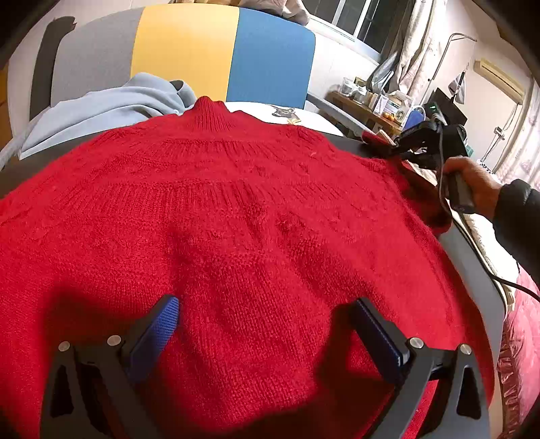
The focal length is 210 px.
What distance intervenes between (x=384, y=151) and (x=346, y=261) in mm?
343

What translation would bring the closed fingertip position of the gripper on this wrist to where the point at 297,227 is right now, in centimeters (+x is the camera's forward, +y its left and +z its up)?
(1.2, -2.3, 3.9)

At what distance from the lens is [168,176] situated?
153 millimetres

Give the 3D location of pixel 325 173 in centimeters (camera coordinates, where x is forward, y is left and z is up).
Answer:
(21.4, -6.6, 6.7)

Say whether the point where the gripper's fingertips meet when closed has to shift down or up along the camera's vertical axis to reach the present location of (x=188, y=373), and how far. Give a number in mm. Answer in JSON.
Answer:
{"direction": "down", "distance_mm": 30}

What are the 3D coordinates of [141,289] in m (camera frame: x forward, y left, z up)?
(0.093, 0.066, -0.029)

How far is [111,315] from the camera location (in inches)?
3.13

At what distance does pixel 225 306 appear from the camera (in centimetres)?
9.7

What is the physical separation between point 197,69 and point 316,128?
484mm

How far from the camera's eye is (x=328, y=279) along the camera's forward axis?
4.73 inches

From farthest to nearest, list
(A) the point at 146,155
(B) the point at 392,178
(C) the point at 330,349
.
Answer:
(B) the point at 392,178
(A) the point at 146,155
(C) the point at 330,349

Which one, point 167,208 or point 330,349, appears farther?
point 167,208

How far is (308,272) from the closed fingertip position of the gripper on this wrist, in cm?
3.0

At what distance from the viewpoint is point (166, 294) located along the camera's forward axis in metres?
0.09

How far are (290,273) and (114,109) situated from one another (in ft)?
1.91

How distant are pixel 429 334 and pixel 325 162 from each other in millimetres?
213

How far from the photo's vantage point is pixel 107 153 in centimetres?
15.1

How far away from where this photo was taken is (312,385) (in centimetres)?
8.0

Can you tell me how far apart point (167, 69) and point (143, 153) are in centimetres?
64.2

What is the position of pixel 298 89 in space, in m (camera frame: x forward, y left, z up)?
(0.750, -0.147, 0.645)

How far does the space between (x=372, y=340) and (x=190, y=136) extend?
0.774ft

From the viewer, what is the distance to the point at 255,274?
11.0cm

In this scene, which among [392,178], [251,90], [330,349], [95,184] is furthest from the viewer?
[251,90]

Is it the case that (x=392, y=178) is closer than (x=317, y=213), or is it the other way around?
(x=317, y=213)

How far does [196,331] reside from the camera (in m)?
0.09

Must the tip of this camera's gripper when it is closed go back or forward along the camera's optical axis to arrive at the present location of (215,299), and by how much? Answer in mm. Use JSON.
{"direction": "back", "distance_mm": 31}

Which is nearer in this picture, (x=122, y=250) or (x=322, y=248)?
(x=122, y=250)
